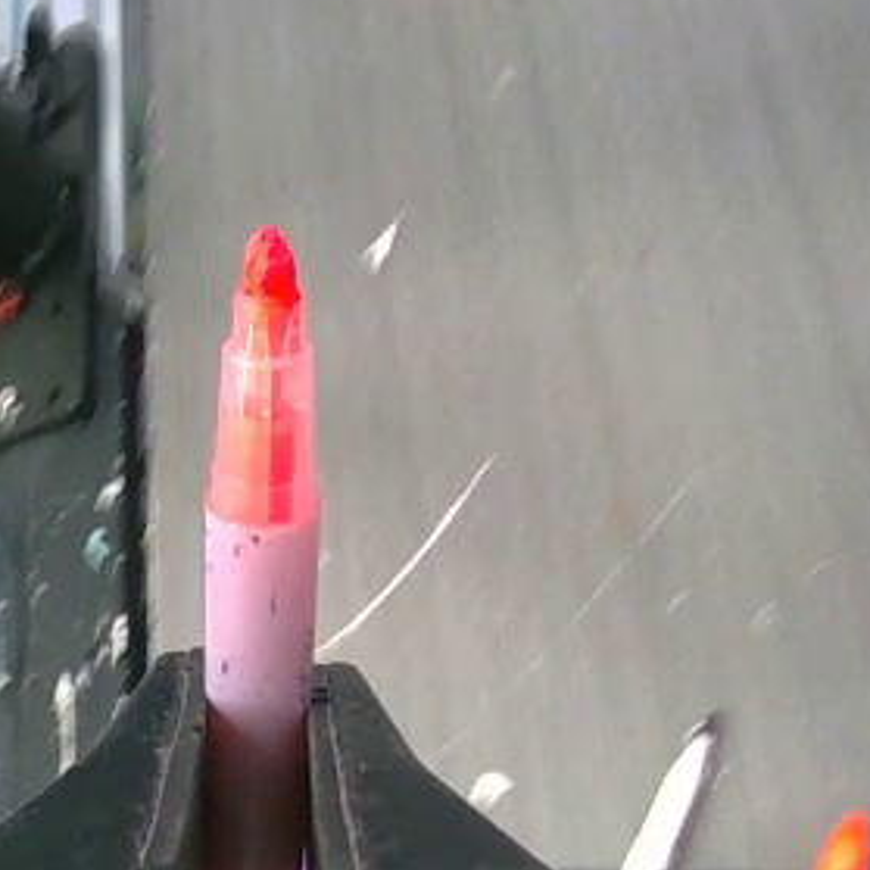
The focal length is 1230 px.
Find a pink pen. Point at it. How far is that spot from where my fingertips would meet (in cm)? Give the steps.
Where the fingertips would meet: at (258, 685), depth ≈ 14.9 cm
Pink pen: at (263, 509), depth ≈ 11.2 cm
Ahead = object depth - fingertip depth = 11.2 - 14.9 = -3.7 cm
Right of the fingertips ≈ 0.1 cm
Down from the fingertips ≈ -2.0 cm
Straight-line distance = sqrt(ahead^2 + right^2 + down^2) = sqrt((-3.7)^2 + 0.1^2 + (-2.0)^2) = 4.2 cm
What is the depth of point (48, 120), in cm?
51.5
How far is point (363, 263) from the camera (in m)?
0.421
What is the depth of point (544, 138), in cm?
39.6
